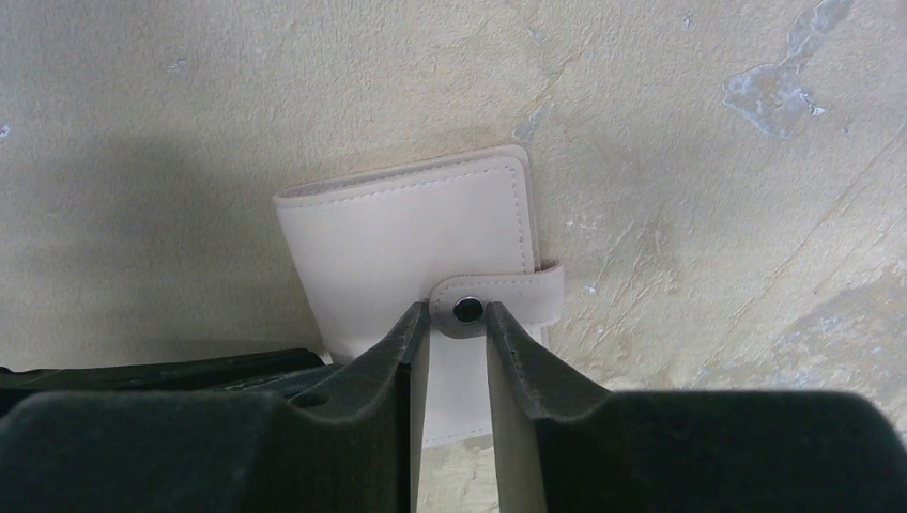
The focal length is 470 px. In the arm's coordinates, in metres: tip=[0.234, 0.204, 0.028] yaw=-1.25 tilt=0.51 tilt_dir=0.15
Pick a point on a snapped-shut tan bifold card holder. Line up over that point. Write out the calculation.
Snapped-shut tan bifold card holder: pixel (408, 234)
Going straight down, the gripper lands at: (457, 311)
Error right in the picture ≈ -0.015 m
Error up in the picture ≈ 0.026 m
Picture right, in the arm's axes = (cos(yaw), sin(yaw)) = (cos(-1.25), sin(-1.25)) = (0.315, -0.949)
Picture up, in the arm's axes = (-sin(yaw), cos(yaw)) = (0.949, 0.315)
Move = error right × picture right + error up × picture up = -0.015 × (0.315, -0.949) + 0.026 × (0.949, 0.315) = (0.020, 0.022) m
Target = tip + move = (0.234, 0.204) + (0.020, 0.022) = (0.254, 0.226) m
Length of the move = √(0.020² + 0.022²) = 0.030 m
Lined up before moving (within 0.02 m)? 0.030 ≥ 0.02, so no
